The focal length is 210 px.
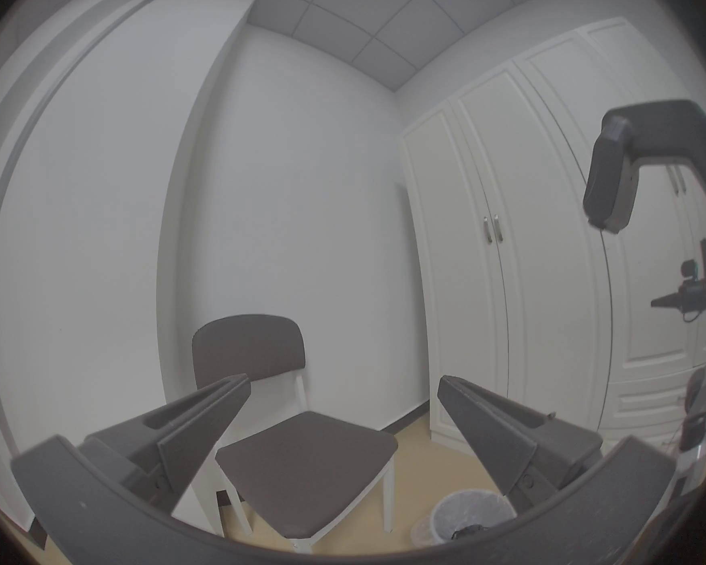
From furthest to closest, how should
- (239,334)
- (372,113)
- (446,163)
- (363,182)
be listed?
1. (372,113)
2. (363,182)
3. (446,163)
4. (239,334)

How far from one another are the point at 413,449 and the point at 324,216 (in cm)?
130.1

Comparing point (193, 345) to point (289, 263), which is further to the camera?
point (289, 263)

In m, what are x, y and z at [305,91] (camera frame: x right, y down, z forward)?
(-0.284, -1.209, 0.996)

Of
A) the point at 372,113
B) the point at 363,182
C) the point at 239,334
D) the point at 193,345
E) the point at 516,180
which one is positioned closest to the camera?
the point at 193,345

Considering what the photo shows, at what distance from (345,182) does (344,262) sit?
1.514 ft

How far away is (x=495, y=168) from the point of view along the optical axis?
69.5cm

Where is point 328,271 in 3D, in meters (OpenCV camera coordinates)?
(-0.113, -0.049, 0.954)

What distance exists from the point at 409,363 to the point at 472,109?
1415mm

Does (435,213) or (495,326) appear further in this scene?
(435,213)

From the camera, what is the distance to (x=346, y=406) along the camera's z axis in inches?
36.29

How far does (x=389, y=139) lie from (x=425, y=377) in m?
1.790

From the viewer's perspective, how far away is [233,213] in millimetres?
716

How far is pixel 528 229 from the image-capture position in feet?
2.053

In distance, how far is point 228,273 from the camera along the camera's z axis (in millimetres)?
691

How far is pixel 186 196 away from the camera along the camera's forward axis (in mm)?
607

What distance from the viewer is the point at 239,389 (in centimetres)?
8.0

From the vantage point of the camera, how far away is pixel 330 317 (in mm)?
931

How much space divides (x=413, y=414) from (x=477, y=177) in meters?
1.384

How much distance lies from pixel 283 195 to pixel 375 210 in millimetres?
561

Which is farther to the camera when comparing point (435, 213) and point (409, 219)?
point (409, 219)

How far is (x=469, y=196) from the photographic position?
0.804 m

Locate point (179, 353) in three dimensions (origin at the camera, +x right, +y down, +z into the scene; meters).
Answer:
(-0.585, 0.245, 0.548)
